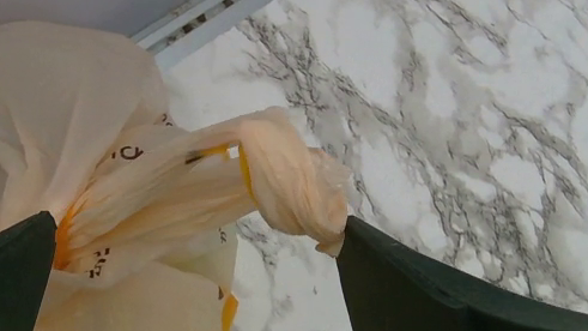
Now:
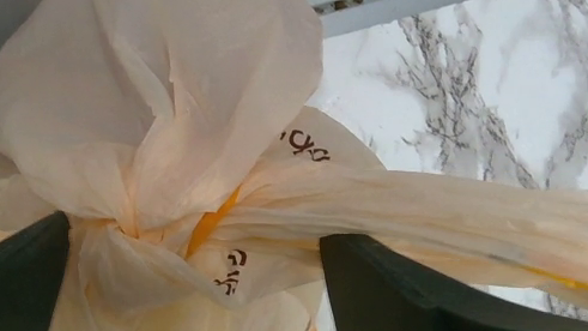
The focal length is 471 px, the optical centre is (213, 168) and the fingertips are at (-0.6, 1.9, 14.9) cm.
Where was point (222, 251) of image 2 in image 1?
[90, 255]
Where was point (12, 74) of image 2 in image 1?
out of view
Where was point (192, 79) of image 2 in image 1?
[35, 136]
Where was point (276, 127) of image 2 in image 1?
[97, 151]
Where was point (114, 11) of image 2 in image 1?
out of view
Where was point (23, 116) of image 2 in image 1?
out of view
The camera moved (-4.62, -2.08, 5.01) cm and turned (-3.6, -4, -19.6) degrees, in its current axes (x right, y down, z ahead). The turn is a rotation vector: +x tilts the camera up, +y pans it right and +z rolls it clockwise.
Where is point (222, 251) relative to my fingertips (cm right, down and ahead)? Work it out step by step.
In image 1: (90, 255)
Lens distortion: small
With the camera's turn undone = (90, 255) rotated by (3.6, 4, 19.6) degrees = (108, 185)
Shift in x = 108 − 222 = -114 px
Pixels from centre = 108 − 213 = -105 px
Depth = (focal length × move right − pixels from centre × move ahead) / shift = (471 × (-4.62) − (-105) × 5.01) / (-114) = (-2176.02 − (-526.05)) / (-114) = -1649.97 / (-114) = 14.5 cm
Right of the camera = (x − centre x) × depth / focal length = (222 − 213) × 14.5 / 471 = 0.3 cm
Down from the camera = (y − centre y) × depth / focal length = (251 − 168) × 14.5 / 471 = 2.6 cm
From the fingertips = (right, down, depth) − fingertips = (0.3, 2.6, 14.5) − (-0.6, 1.9, 14.9) = (0.9, 0.7, -0.4) cm
Is that point where the fingertips would close? yes
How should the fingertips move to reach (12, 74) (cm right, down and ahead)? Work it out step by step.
In image 1: out of view, so can't triangulate
Depth by eye ≈ 20.7 cm
Right of the camera = (x − centre x) × depth / focal length = (12 − 213) × 20.7 / 471 = -8.8 cm
Down from the camera = (y − centre y) × depth / focal length = (74 − 168) × 20.7 / 471 = -4.1 cm
From the fingertips = (right, down, depth) − fingertips = (-8.8, -4.1, 20.7) − (-0.6, 1.9, 14.9) = (-8.2, -6.0, 5.8) cm
Is that point where the fingertips would close? no
